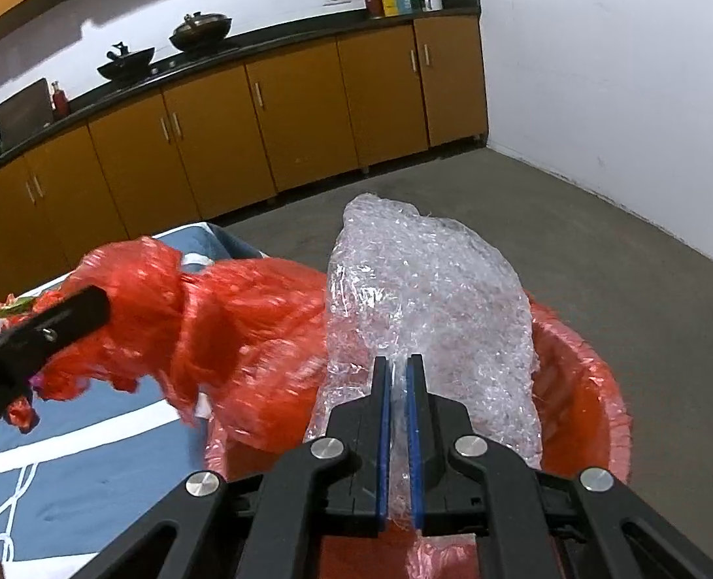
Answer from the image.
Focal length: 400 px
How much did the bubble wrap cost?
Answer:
Can't tell from the photo.
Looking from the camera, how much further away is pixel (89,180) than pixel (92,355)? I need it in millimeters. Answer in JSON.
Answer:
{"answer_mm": 1339}
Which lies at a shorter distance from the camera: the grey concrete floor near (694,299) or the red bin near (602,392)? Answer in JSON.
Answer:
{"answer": "red bin"}
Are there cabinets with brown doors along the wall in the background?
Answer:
Yes, a row of brown-doored cabinets runs along the wall.
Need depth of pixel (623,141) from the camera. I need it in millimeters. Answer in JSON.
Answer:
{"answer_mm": 1160}
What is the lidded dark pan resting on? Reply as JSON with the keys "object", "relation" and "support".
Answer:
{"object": "lidded dark pan", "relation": "on", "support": "black countertop"}
